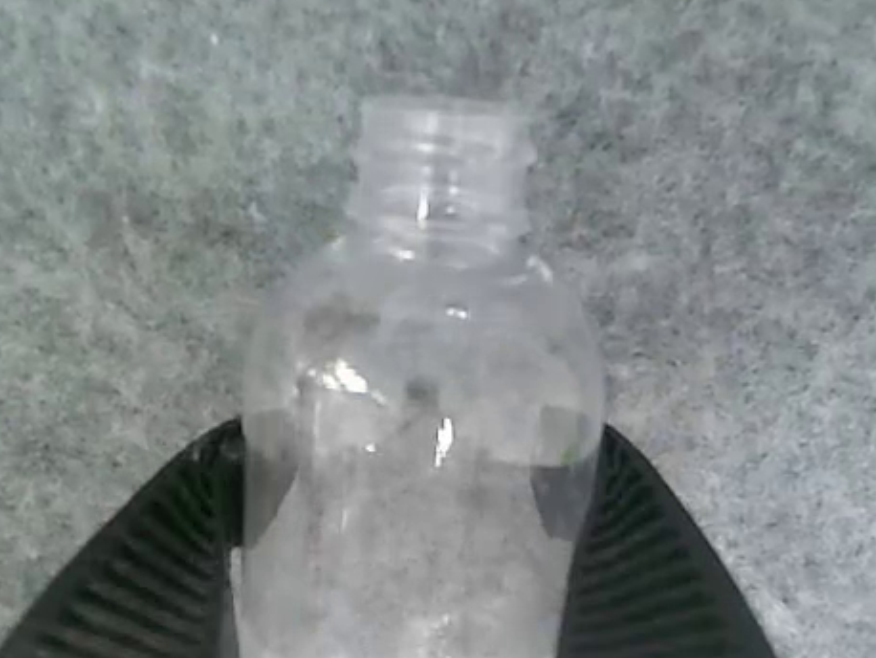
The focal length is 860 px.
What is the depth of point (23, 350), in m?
0.127
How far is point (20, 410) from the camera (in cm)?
13.0
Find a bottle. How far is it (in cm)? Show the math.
Pixel: (425, 364)
Opposite edges: (246, 424), (600, 433)
Size in the image = √((600 − 246)² + (433 − 424)²) = 354 px
Physical size ≈ 5.2 cm
Distance = focal length × physical size / size in the image = 860 × 5.2 / 354 = 12.6 cm
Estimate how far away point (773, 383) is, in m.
0.143
